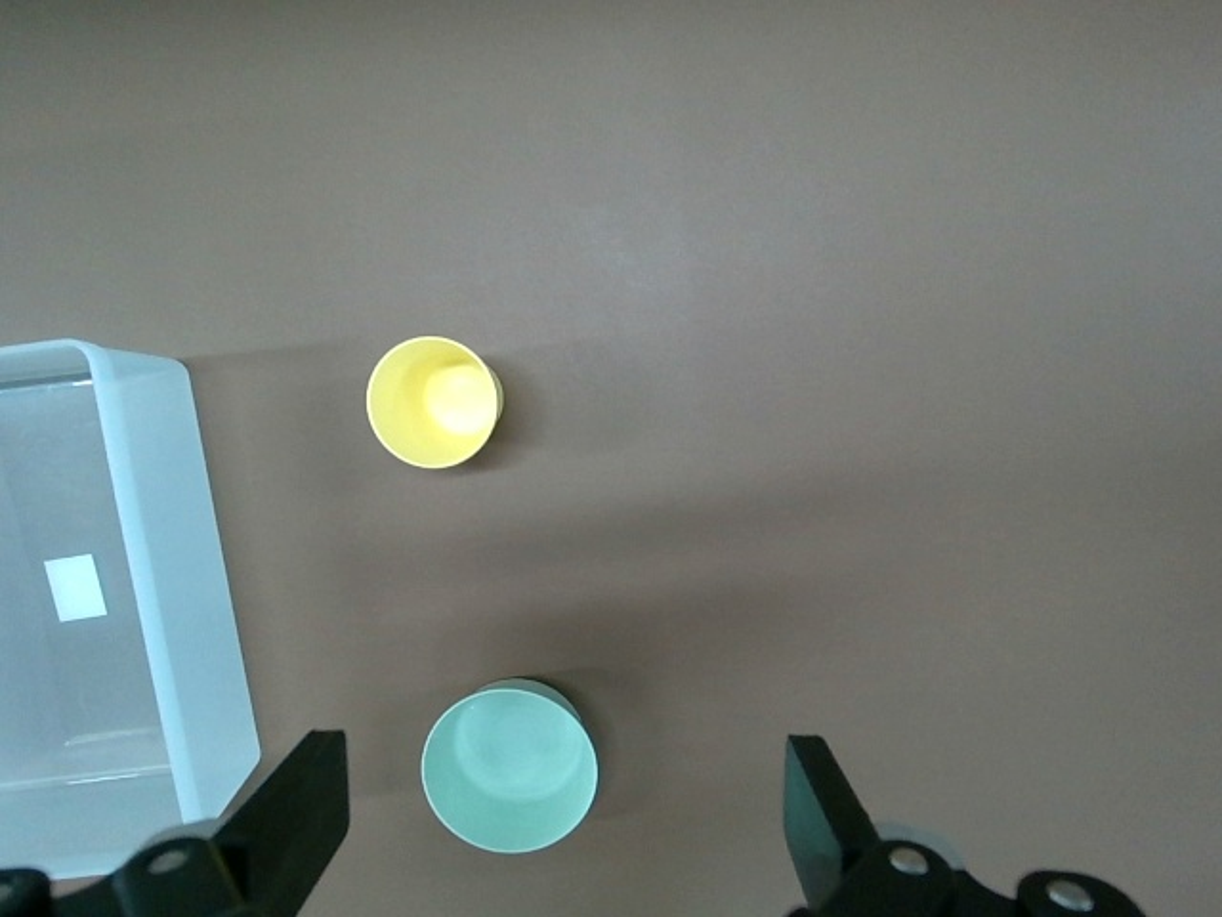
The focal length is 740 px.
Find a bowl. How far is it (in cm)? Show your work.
Location: (506, 770)
Endpoints: (432, 810), (587, 732)
Size in the image = √((587 − 432)² + (810 − 732)²) = 174 px
True size ≈ 11.8 cm
Depth = focal length × true size / size in the image = 740 × 11.8 / 174 = 50.2 cm
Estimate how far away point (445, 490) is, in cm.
52.1
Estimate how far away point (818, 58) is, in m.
0.472
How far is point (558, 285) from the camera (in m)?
0.498
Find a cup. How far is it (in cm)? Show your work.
Location: (432, 402)
Endpoints: (385, 355), (480, 449)
Size in the image = √((480 − 385)² + (449 − 355)²) = 134 px
True size ≈ 8.6 cm
Depth = focal length × true size / size in the image = 740 × 8.6 / 134 = 47.5 cm
